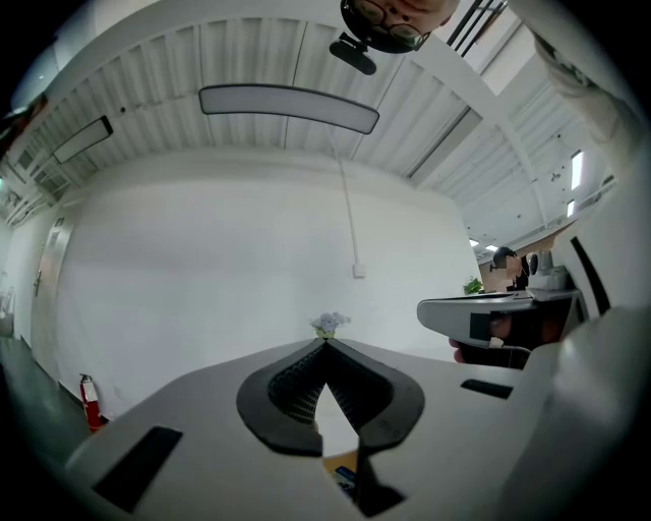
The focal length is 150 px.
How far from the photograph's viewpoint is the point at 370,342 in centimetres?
90.4

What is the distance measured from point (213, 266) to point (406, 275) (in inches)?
54.99

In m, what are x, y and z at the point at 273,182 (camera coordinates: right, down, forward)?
(-0.422, -0.629, 1.134)

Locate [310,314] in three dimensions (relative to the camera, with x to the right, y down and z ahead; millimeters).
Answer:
(-84, 327, 873)

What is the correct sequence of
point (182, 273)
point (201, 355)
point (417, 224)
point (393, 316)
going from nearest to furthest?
point (201, 355), point (182, 273), point (393, 316), point (417, 224)

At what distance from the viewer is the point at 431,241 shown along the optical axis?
142.8 centimetres

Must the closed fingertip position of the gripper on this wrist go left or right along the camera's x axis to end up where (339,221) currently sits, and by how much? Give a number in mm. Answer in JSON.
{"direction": "right", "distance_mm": 102}

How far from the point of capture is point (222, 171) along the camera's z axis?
41.20 inches

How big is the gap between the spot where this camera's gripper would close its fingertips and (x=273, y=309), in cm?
81.1

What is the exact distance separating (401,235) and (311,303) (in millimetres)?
1007

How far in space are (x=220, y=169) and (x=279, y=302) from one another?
4.002ft

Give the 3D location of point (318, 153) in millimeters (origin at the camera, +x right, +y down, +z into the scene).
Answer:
(-65, -1130, 1428)

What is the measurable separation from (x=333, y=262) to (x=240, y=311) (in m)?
0.650

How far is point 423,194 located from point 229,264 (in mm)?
2253

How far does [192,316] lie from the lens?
0.678 meters

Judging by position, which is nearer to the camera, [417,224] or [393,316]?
[393,316]

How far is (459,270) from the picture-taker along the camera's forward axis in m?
1.434

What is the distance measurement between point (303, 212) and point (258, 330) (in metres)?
0.847

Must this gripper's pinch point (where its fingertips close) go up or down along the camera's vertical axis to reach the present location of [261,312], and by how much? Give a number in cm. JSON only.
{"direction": "down", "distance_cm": 24.7}

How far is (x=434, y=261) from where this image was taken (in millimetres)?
1340

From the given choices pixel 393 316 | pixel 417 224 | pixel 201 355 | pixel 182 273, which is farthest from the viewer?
pixel 417 224

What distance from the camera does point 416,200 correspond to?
5.282 ft

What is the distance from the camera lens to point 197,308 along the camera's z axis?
703 millimetres

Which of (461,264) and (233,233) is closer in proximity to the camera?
(233,233)

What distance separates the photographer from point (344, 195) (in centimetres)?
128.6

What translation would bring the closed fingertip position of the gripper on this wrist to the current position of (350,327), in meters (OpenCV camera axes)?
(0.151, 0.370, 0.798)

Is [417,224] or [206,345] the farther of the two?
[417,224]
